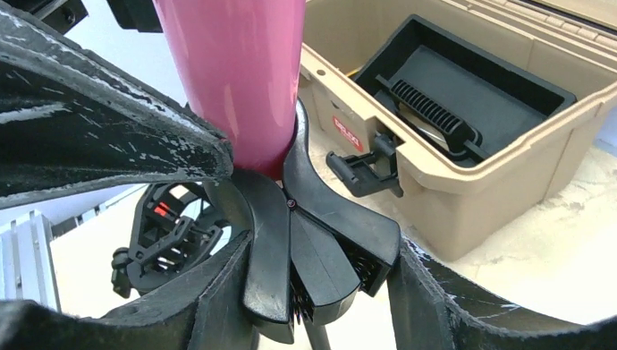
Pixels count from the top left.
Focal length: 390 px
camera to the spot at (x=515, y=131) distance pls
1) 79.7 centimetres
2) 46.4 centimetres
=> 2)
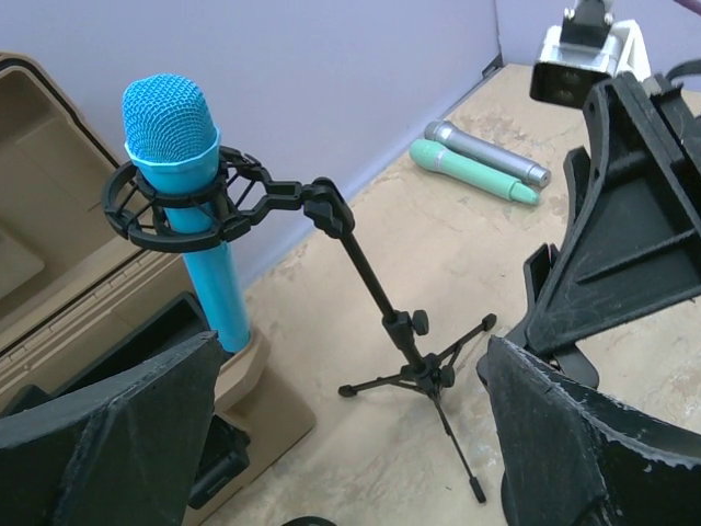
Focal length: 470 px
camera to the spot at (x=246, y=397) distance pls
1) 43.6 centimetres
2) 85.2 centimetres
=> 1)
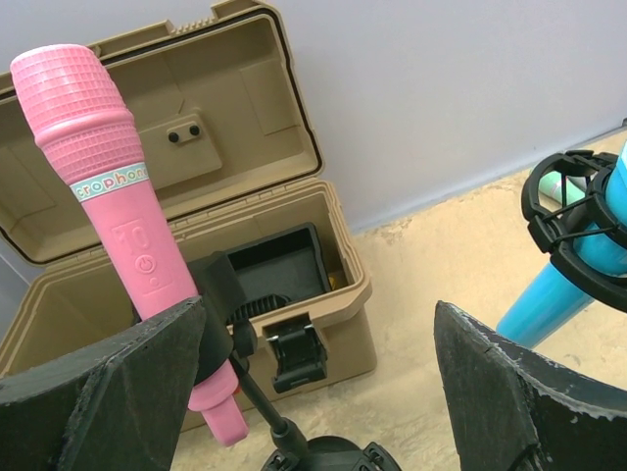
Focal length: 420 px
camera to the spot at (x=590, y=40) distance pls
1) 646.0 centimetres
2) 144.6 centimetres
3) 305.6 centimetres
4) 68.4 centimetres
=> 4)
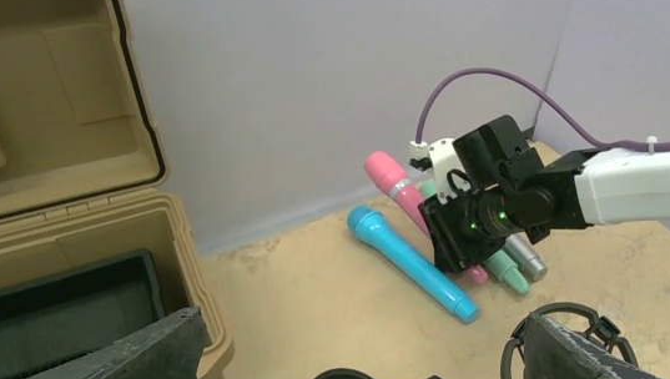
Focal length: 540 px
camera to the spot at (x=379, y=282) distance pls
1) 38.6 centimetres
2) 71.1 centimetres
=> 2)
